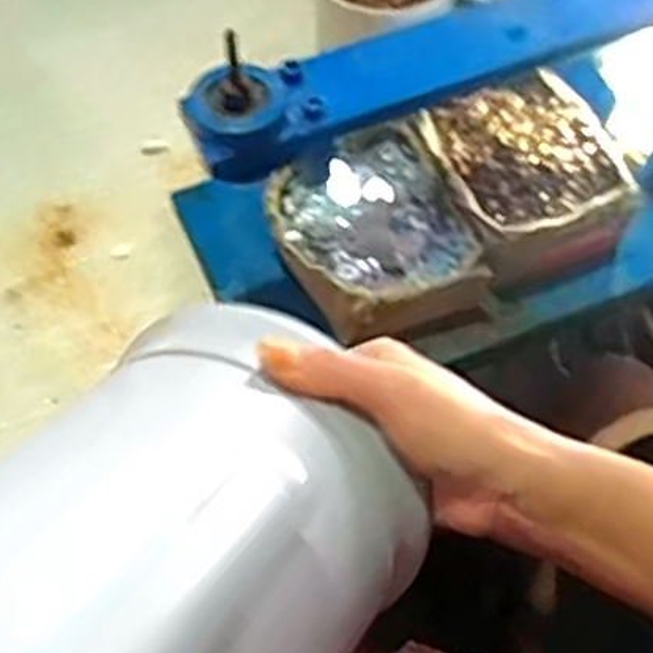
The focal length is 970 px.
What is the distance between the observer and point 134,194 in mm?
700

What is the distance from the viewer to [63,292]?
66.1 centimetres

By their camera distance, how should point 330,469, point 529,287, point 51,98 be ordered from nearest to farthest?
point 330,469
point 529,287
point 51,98

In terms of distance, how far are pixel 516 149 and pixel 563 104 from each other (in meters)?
0.053

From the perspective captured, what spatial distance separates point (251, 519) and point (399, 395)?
8.8cm

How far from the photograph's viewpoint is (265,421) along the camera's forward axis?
38.1 cm

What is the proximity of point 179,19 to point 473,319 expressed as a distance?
37.6 cm

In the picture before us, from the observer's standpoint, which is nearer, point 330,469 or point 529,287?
point 330,469

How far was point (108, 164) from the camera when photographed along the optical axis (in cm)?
72.1

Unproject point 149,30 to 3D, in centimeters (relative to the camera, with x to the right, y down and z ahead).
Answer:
(-14.9, -24.8, 79.6)

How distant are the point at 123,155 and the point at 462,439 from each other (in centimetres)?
41.9

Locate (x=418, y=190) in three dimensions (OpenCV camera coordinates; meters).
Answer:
(0.061, -0.091, 0.644)

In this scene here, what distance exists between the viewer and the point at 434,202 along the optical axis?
635mm

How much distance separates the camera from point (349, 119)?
19.78 inches

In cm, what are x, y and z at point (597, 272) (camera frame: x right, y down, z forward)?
(17.5, -3.6, 63.4)

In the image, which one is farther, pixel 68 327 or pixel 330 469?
pixel 68 327

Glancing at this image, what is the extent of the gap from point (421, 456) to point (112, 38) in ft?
1.734

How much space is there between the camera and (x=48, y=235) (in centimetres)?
68.8

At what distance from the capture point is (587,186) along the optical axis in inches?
24.70

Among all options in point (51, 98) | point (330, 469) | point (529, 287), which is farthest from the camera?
point (51, 98)

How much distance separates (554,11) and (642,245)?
0.599 feet

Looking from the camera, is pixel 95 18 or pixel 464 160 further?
pixel 95 18

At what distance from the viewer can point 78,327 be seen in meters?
0.646
